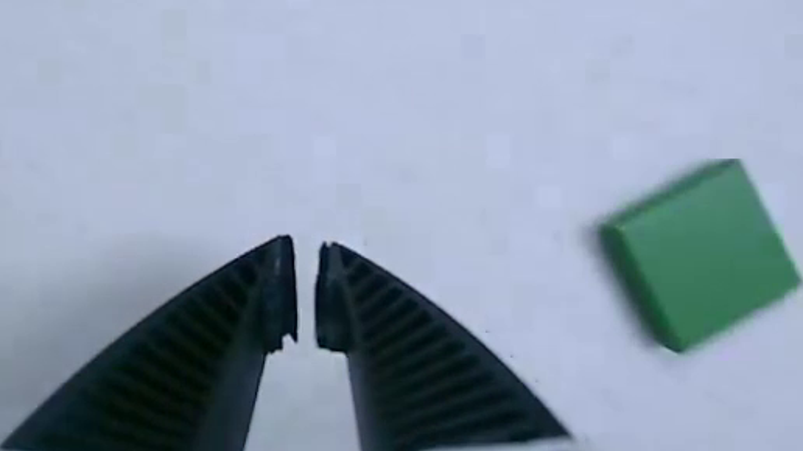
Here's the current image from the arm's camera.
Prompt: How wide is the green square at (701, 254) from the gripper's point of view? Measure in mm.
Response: 42 millimeters

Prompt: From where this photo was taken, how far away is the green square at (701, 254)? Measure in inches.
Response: 7 inches

